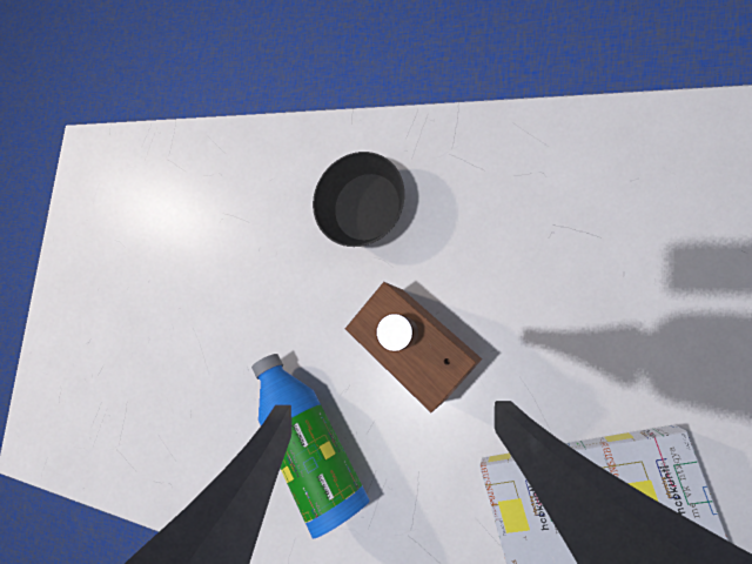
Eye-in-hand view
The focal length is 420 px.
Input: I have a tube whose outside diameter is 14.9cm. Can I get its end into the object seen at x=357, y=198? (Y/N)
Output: N.
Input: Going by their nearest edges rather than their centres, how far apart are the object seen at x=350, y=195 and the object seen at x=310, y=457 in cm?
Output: 13.1cm.
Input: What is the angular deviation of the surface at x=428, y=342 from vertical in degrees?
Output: 90 deg.
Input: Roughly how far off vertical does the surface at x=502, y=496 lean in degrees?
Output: 90 deg.
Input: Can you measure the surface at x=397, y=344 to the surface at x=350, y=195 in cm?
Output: 19.9cm.
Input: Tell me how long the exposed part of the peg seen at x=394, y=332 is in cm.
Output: 2.5cm.
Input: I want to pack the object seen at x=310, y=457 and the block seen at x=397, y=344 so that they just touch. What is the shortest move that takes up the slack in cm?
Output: 8.0cm.
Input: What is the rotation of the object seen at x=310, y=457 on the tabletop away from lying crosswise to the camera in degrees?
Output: 58 deg.
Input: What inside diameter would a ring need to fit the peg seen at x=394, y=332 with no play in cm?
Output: 2.8cm.
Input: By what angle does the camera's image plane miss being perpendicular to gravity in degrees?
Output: 20 deg.
